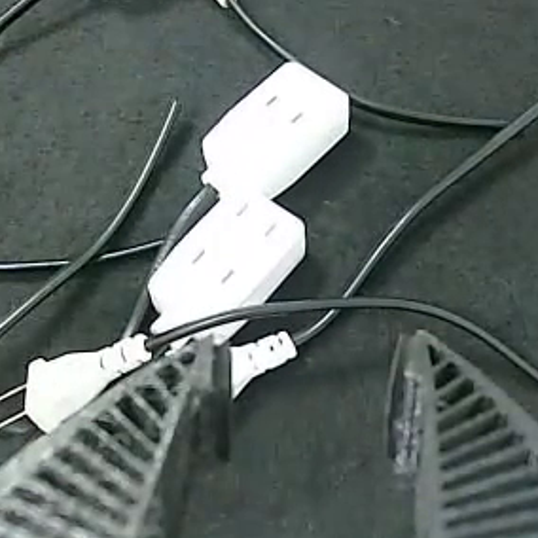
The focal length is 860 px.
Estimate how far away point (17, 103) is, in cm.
33.0
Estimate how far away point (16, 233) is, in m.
0.301
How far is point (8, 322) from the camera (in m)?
0.279
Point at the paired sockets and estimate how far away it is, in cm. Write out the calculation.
Location: (271, 127)
Edges: (216, 188), (331, 84)
Span in the image = sqrt((331 - 216)**2 + (188 - 84)**2) = 155 px
True span ~ 5.4 cm
Depth = focal length * true span / span in the image = 860 * 5.4 / 155 = 30.0 cm
